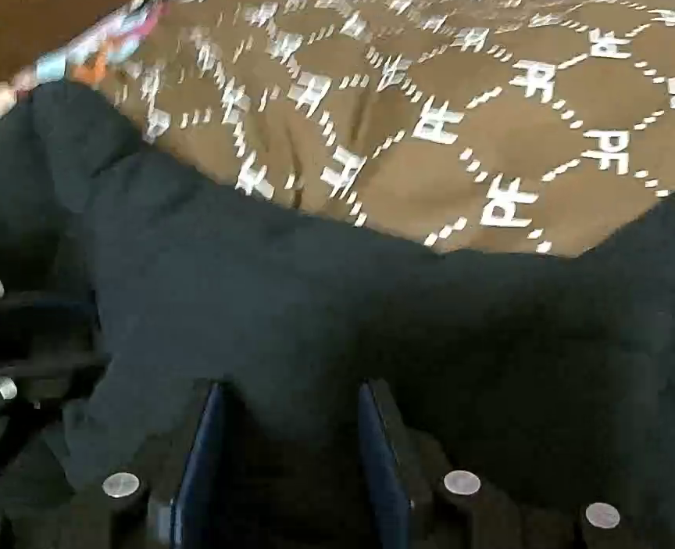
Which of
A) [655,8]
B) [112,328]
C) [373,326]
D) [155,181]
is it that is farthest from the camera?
[655,8]

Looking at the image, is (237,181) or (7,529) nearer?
(7,529)

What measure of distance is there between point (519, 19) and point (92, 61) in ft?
1.941

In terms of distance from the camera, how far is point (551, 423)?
0.113 metres

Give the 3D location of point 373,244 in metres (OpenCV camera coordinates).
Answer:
(0.012, -0.010, 0.153)

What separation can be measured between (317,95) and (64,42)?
902mm

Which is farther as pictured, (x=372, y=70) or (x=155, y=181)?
(x=372, y=70)

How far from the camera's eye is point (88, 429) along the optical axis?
0.140 meters

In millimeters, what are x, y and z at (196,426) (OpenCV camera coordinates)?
(-28, 31, 92)

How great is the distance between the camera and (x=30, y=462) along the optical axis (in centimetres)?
13.1

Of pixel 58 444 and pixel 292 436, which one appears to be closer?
pixel 292 436

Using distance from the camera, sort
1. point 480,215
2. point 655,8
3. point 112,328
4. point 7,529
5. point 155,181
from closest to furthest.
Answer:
point 7,529
point 112,328
point 155,181
point 480,215
point 655,8

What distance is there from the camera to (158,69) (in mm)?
368

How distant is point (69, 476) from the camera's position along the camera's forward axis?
5.15 inches

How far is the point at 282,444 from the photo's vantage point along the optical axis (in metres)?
0.114

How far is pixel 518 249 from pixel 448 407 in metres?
0.121

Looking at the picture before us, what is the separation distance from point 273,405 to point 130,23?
82.5 centimetres

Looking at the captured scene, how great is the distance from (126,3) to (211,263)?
115.9 cm

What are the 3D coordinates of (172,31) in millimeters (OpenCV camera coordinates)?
(-196, -298, 508)

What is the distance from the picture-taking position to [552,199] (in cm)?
22.6

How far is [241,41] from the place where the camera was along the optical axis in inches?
14.18

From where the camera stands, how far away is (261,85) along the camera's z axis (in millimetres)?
321

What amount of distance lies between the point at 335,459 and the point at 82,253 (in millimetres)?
159
